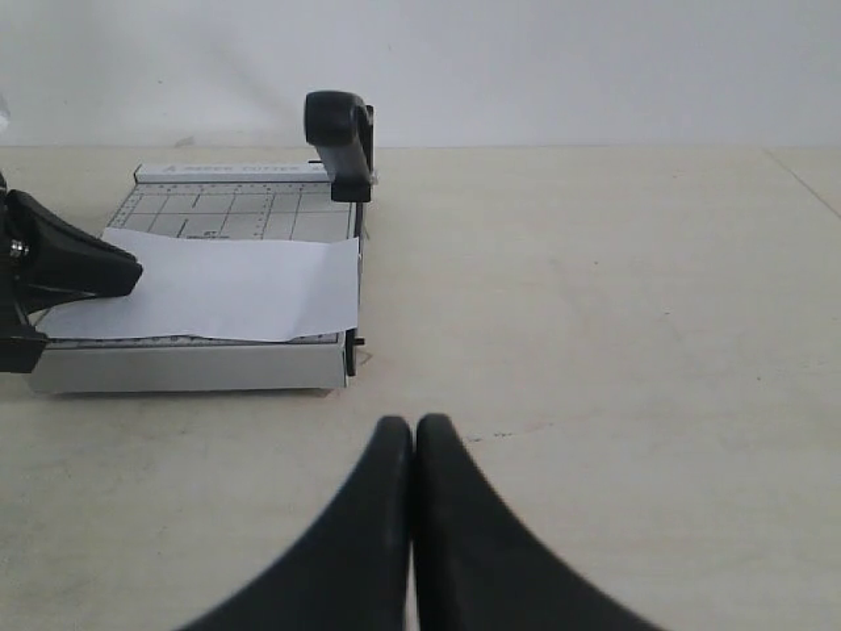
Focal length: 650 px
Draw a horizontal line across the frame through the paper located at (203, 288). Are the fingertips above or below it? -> below
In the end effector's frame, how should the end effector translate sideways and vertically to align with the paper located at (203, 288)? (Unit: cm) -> 12.7cm left; 6.6cm down
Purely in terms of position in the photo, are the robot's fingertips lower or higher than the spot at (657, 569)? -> higher
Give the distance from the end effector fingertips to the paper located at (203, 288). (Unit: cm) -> approximately 31.2cm
